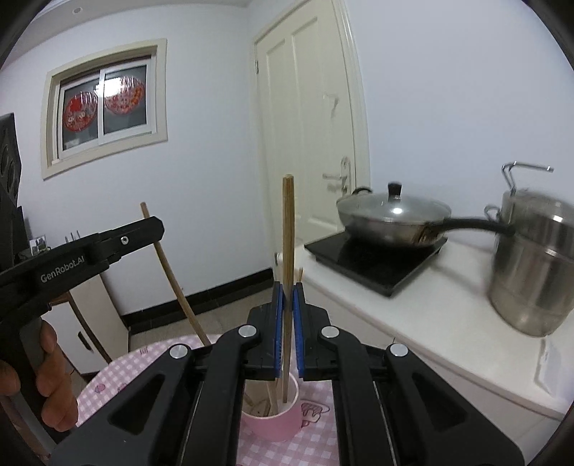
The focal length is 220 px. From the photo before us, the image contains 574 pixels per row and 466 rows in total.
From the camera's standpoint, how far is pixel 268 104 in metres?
1.346

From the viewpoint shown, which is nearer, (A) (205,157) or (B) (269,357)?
(B) (269,357)

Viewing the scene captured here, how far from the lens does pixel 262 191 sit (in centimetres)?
169.8

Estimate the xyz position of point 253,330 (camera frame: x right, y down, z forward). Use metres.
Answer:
(-0.012, 0.037, 0.079)

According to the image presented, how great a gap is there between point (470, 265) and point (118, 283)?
6.408 feet

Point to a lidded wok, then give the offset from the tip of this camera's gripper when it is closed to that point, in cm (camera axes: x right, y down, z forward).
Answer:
(390, 219), offset (21.3, -6.7, 29.1)

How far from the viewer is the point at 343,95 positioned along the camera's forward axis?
2.704 ft

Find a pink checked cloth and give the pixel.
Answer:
(108, 379)

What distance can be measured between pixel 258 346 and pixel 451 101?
0.804 meters

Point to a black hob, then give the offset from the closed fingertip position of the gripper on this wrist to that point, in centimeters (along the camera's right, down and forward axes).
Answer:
(376, 257), offset (21.2, 2.0, 36.1)

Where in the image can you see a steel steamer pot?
(534, 272)

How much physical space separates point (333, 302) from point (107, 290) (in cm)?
165.2

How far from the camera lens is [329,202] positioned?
111.9 centimetres

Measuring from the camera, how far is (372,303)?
1.311 ft

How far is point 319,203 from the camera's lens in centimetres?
119.8

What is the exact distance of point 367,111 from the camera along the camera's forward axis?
758 millimetres

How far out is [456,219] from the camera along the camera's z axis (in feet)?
1.041

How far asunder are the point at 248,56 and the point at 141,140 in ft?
3.418

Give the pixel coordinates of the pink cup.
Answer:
(280, 426)

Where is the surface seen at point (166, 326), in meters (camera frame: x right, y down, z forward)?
(-0.901, 0.702, 1.396)

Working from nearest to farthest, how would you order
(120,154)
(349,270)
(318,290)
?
(349,270)
(318,290)
(120,154)

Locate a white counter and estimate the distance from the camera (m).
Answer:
(448, 322), 0.299 m

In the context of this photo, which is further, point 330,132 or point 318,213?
point 318,213
